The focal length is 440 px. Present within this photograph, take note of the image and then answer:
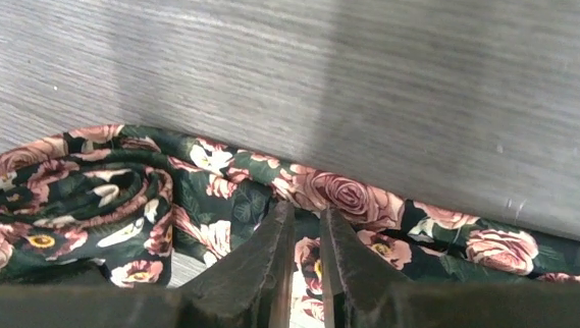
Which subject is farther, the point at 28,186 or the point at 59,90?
the point at 59,90

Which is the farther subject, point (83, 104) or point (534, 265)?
point (83, 104)

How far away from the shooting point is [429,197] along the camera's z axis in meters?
0.130

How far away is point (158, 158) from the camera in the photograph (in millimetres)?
170

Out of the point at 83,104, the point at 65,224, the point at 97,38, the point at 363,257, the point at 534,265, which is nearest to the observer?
the point at 363,257

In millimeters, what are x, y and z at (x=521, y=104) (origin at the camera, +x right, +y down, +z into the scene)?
(57, -15, 105)

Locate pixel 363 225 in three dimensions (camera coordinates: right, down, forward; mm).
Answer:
(24, 20, 140)

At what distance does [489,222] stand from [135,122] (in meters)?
0.135

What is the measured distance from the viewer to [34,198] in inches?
5.87

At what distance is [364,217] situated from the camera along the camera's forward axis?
0.139 metres

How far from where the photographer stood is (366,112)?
0.127m

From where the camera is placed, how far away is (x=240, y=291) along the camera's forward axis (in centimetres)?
7.8

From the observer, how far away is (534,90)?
102mm

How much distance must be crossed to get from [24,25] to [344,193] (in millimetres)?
148

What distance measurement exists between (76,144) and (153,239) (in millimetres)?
46

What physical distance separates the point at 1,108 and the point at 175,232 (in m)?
0.119

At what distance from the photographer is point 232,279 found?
0.085m

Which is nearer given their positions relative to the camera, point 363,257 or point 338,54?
point 363,257

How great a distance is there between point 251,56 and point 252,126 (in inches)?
0.96

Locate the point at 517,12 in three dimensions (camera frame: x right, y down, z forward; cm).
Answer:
(5.2, -3.4, 9.7)

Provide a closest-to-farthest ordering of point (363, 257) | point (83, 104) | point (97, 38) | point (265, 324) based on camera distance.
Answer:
point (265, 324), point (363, 257), point (97, 38), point (83, 104)

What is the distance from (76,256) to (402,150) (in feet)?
0.350

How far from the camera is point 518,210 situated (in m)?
0.118
